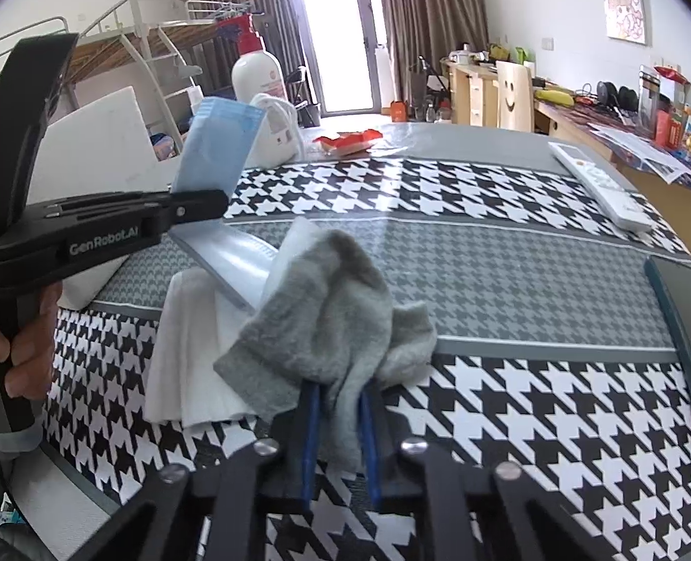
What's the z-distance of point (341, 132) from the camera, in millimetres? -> Point (341, 132) appears at a camera distance of 350 mm.
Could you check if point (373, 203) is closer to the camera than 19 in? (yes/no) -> Yes
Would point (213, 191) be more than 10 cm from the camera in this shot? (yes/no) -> Yes
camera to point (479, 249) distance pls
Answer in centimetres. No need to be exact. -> From the lens, point (479, 249) is about 19 cm away.
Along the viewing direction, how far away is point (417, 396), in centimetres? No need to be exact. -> Along the camera's viewing axis, point (417, 396) is 13 cm out.
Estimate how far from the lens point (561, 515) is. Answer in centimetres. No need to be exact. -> In camera coordinates, point (561, 515) has a depth of 4 cm.
